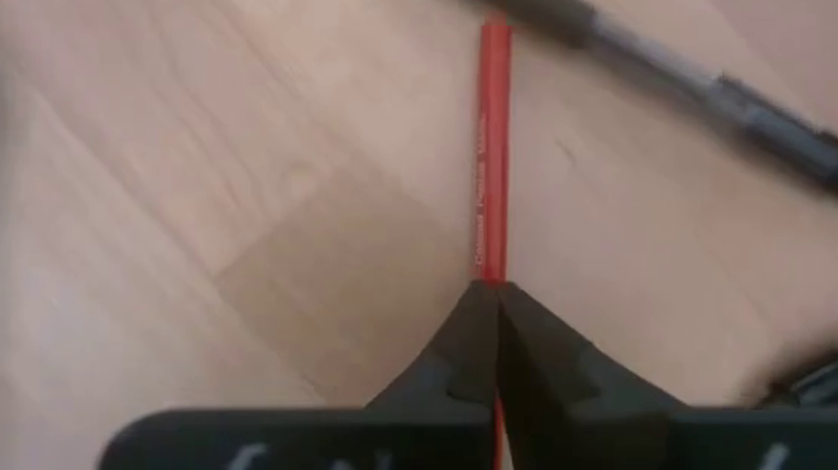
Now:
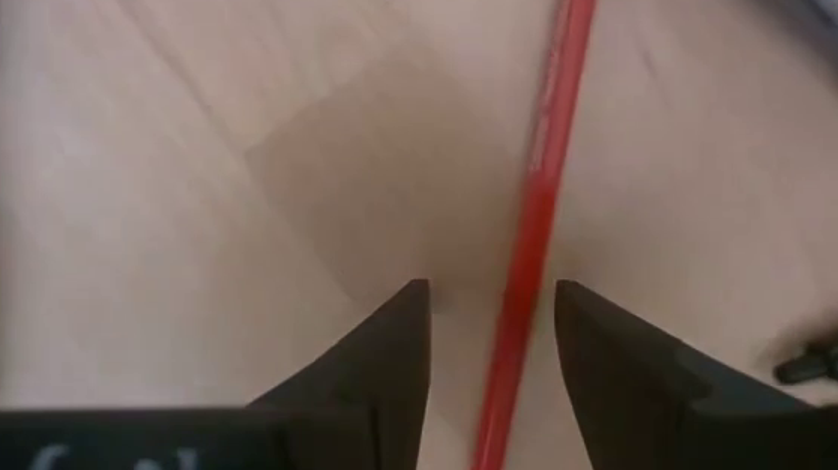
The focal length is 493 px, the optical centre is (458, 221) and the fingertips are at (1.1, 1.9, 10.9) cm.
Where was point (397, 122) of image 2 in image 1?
[350, 232]
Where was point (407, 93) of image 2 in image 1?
[357, 205]
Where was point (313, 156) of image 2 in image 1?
[277, 273]
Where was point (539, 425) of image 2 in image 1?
out of view
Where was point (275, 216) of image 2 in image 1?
[245, 331]
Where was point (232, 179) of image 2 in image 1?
[203, 301]
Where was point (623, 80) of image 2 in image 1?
[547, 173]
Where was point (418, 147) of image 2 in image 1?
[371, 252]
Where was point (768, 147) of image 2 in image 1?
[686, 210]
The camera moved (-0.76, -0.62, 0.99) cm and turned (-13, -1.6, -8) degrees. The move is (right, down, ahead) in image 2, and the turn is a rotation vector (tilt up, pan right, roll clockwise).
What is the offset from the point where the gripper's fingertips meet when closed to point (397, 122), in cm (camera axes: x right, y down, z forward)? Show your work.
In image 1: (350, 232)
Lens distortion: small
With the camera's turn undone = (350, 232) rotated by (13, 1.6, 8) degrees = (369, 105)
Shift in x = 369 − 397 = -28 px
Pixels from centre = 369 − 458 = -89 px
Depth = (focal length × move right − pixels from centre × move ahead) / shift = (493 × (-0.76) − (-89) × 0.99) / (-28) = (-374.68 − (-88.11)) / (-28) = -286.57 / (-28) = 10.2 cm
Right of the camera = (x − centre x) × depth / focal length = (397 − 458) × 10.2 / 493 = -1.3 cm
Down from the camera = (y − centre y) × depth / focal length = (122 − 221) × 10.2 / 493 = -2.0 cm
From the fingertips = (right, down, depth) − fingertips = (-1.3, -2.0, 10.2) − (1.1, 1.9, 10.9) = (-2.4, -3.9, -0.7) cm
Between the fingers? no
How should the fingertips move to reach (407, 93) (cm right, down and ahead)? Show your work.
In image 1: (357, 205)
Lens distortion: small
With the camera's turn undone = (357, 205) rotated by (13, 1.6, 8) degrees = (379, 77)
Shift in x = 379 − 407 = -28 px
Pixels from centre = 379 − 458 = -79 px
Depth = (focal length × move right − pixels from centre × move ahead) / shift = (493 × (-0.76) − (-79) × 0.99) / (-28) = (-374.68 − (-78.21)) / (-28) = -296.47 / (-28) = 10.6 cm
Right of the camera = (x − centre x) × depth / focal length = (407 − 458) × 10.6 / 493 = -1.1 cm
Down from the camera = (y − centre y) × depth / focal length = (93 − 221) × 10.6 / 493 = -2.8 cm
From the fingertips = (right, down, depth) − fingertips = (-1.1, -2.8, 10.6) − (1.1, 1.9, 10.9) = (-2.2, -4.7, -0.3) cm
Between the fingers? no
